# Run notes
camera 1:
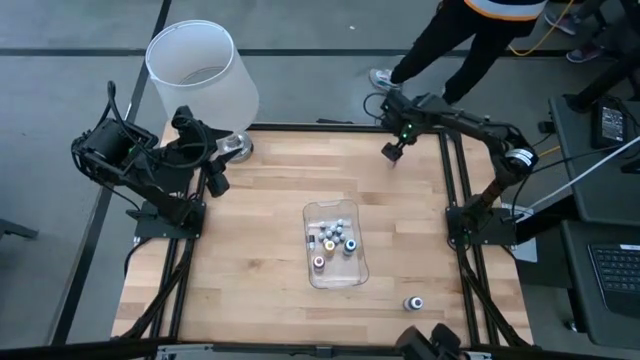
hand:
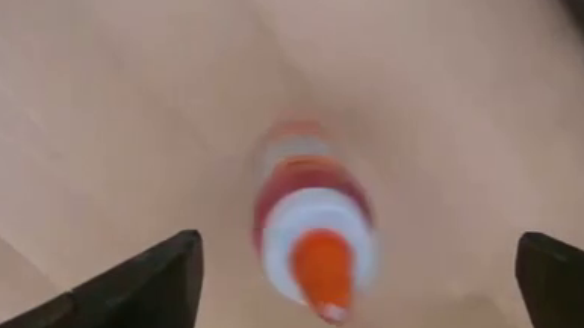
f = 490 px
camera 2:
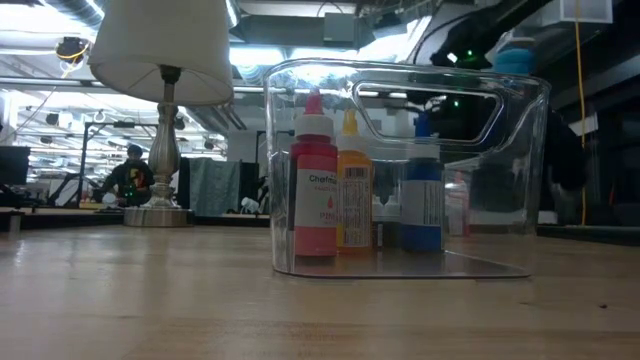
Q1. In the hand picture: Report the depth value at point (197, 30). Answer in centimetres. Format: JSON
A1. {"value_cm": 19.6}

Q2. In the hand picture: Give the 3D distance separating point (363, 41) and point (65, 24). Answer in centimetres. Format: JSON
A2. {"value_cm": 11.6}

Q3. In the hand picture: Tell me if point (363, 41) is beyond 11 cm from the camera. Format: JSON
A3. {"value": true}

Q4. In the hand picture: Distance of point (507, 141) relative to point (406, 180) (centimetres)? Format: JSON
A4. {"value_cm": 4.7}

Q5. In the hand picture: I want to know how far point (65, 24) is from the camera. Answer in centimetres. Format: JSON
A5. {"value_cm": 19.4}

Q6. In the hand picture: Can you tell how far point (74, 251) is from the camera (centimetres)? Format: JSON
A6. {"value_cm": 21.2}

